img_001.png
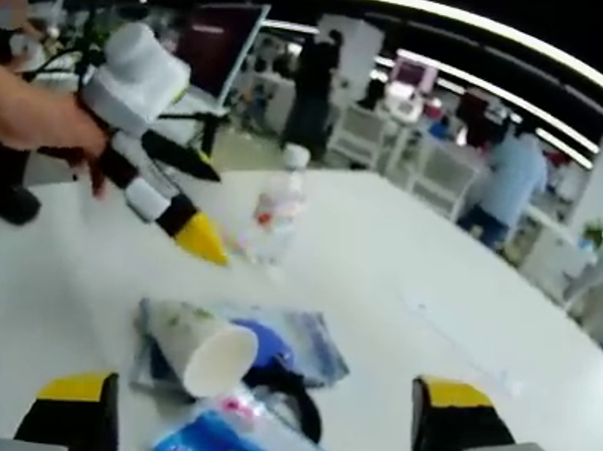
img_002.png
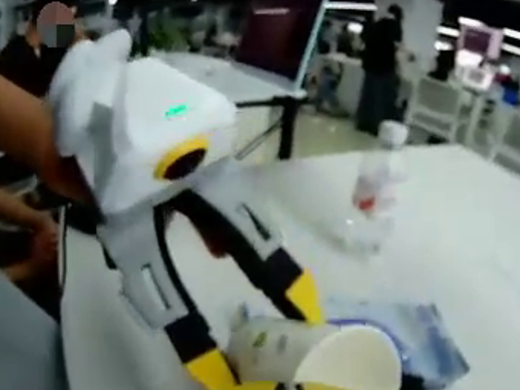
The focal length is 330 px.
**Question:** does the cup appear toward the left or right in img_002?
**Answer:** Right

